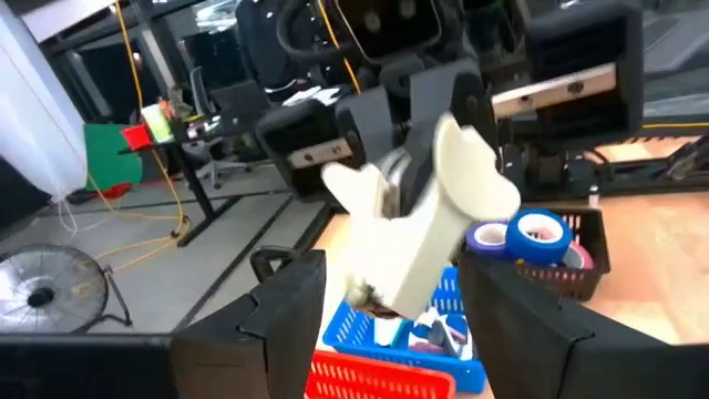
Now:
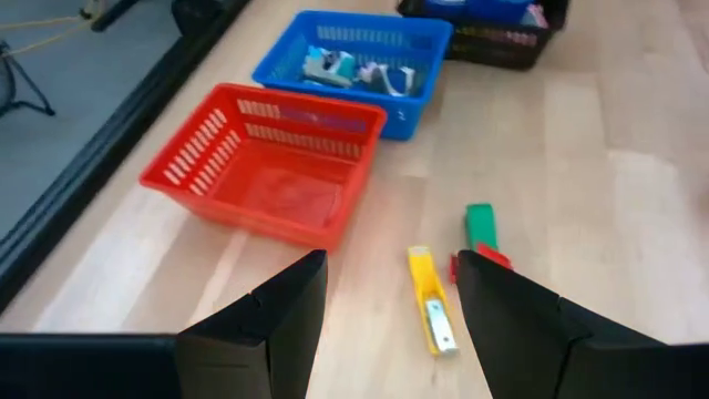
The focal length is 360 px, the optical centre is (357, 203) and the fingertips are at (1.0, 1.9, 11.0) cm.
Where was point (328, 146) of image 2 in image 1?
out of view
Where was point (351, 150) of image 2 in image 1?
out of view
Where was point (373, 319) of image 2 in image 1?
out of view
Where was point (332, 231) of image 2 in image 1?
out of view
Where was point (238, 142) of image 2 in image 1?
out of view
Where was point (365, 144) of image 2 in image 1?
out of view
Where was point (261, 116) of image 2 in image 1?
[332, 377]
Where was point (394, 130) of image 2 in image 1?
[465, 384]
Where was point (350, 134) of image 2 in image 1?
out of view
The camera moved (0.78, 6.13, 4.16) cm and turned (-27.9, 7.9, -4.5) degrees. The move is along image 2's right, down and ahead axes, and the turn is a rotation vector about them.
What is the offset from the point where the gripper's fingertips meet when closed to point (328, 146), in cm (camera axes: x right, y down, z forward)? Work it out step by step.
Match in image 1: out of view, so can't triangulate
Depth by eye ~ 31.2 cm
Right of the camera = (x - centre x) * depth / focal length = (328 - 357) * 31.2 / 360 = -2.5 cm
Down from the camera = (y - centre y) * depth / focal length = (146 - 203) * 31.2 / 360 = -4.9 cm
Offset = (right, down, depth) - fingertips = (-2.5, -4.9, 31.2) - (1.0, 1.9, 11.0) = (-3.5, -6.8, 20.2) cm
Would closing now pinch that exact spot? no
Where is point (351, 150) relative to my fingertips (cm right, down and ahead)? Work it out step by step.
Match in image 1: out of view, so can't triangulate
Depth by eye ~ 30.5 cm
Right of the camera = (x - centre x) * depth / focal length = (351 - 357) * 30.5 / 360 = -0.5 cm
Down from the camera = (y - centre y) * depth / focal length = (150 - 203) * 30.5 / 360 = -4.5 cm
Offset = (right, down, depth) - fingertips = (-0.5, -4.5, 30.5) - (1.0, 1.9, 11.0) = (-1.5, -6.4, 19.5) cm
Would closing now pinch that exact spot? no
